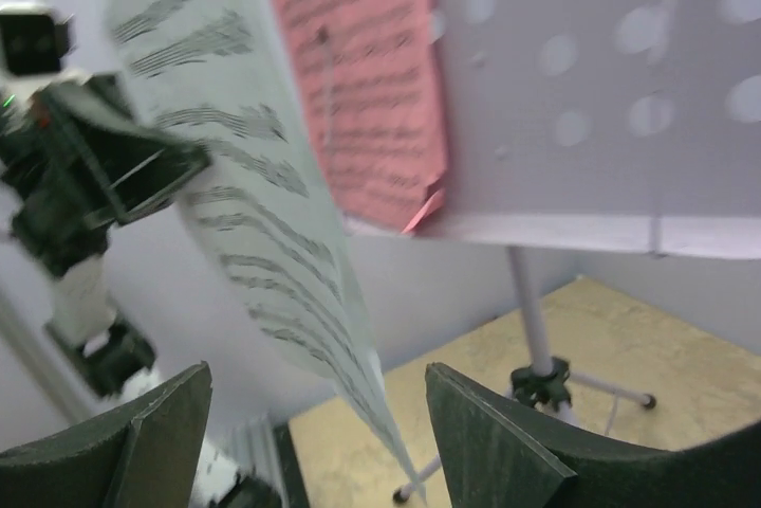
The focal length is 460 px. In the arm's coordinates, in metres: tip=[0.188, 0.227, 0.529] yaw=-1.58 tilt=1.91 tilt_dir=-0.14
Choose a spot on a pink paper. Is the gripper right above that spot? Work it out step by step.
Pink paper: at (384, 156)
Where the gripper would land: below the picture
Error right in the picture: about 0.064 m
Error up in the picture: about 0.290 m
Picture right, in the arm's axes = (cos(yaw), sin(yaw)) = (cos(-1.58), sin(-1.58)) = (-0.009, -1.000)
Picture up, in the arm's axes = (-sin(yaw), cos(yaw)) = (1.000, -0.009)
Move = error right * picture right + error up * picture up = 0.064 * (-0.009, -1.000) + 0.290 * (1.000, -0.009) = (0.289, -0.067) m
Target = tip + move = (0.188, 0.227) + (0.289, -0.067) = (0.477, 0.160) m
Distance to move = sqrt(0.289^2 + (-0.067)^2) = 0.297 m
Lined up (within 0.02 m)? 0.297 >= 0.02, so no
